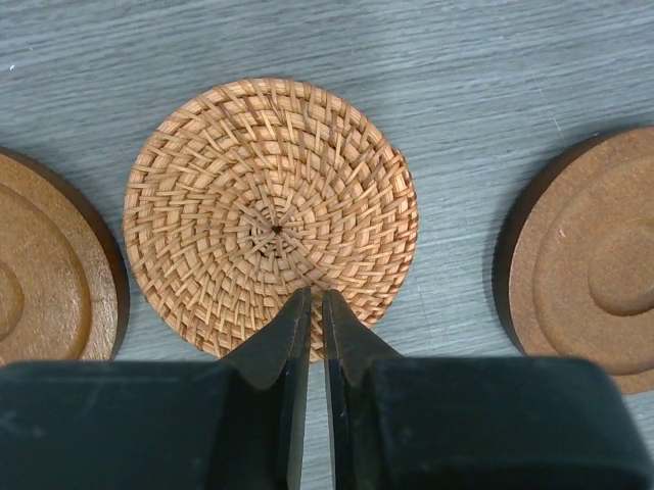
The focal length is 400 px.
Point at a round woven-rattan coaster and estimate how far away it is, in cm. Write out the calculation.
Location: (267, 191)
Edges: (125, 213), (417, 222)
Apparent size = √((417 - 125)² + (222 - 213)²) = 292 px
Actual size ≈ 10.0 cm
Distance = focal length × actual size / apparent size = 400 × 10.0 / 292 = 13.7 cm
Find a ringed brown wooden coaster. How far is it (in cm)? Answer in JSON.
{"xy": [573, 275], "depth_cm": 15.5}
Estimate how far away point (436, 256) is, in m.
0.159
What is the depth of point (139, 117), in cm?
13.8
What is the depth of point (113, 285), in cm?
14.0
